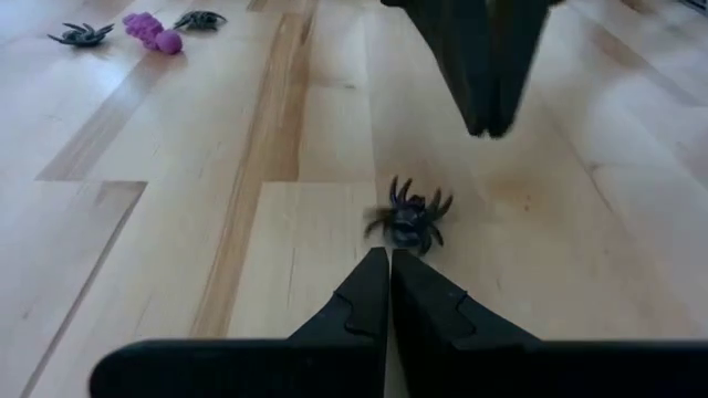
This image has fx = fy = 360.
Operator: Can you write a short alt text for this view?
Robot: Small plastic toys are scattered on a light wooden surface in front of a black gripper.
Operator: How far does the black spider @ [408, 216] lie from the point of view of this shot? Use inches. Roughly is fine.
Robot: 5 in
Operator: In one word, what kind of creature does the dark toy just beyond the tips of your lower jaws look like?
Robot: Spider
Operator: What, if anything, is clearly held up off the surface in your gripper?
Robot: Nothing clearly lifted
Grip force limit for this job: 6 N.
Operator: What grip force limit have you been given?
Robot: My grip force limit for this job is 6 N.
